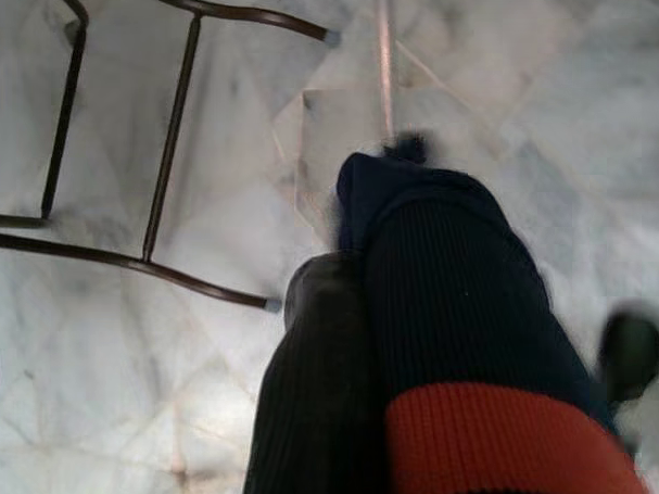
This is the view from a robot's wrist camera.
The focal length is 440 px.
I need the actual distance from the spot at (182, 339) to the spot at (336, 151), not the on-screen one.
~437mm
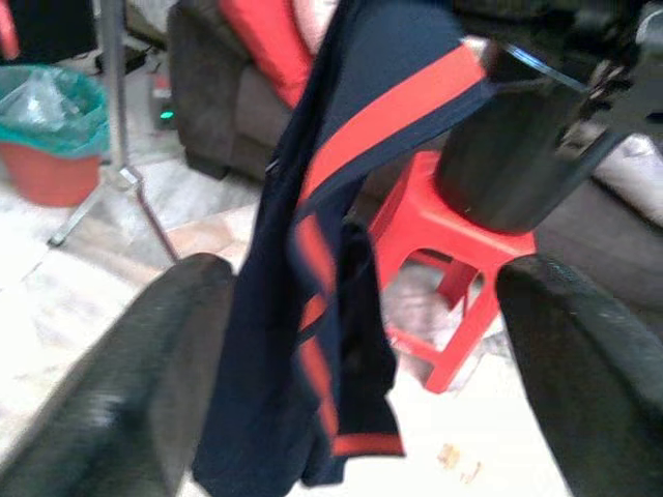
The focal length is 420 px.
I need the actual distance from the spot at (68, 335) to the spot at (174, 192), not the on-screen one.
~486mm
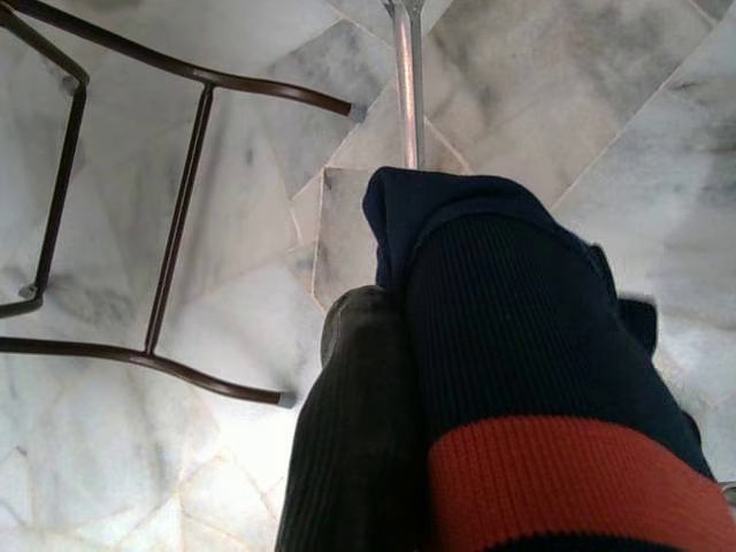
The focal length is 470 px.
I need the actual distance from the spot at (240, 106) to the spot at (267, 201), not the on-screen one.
~167mm
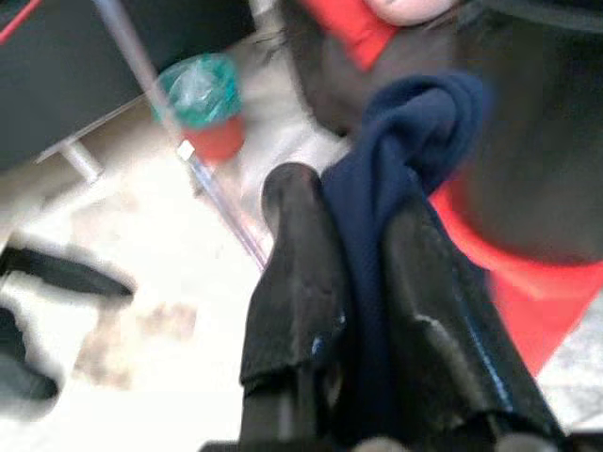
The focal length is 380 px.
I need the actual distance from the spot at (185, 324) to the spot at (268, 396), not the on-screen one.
~948mm
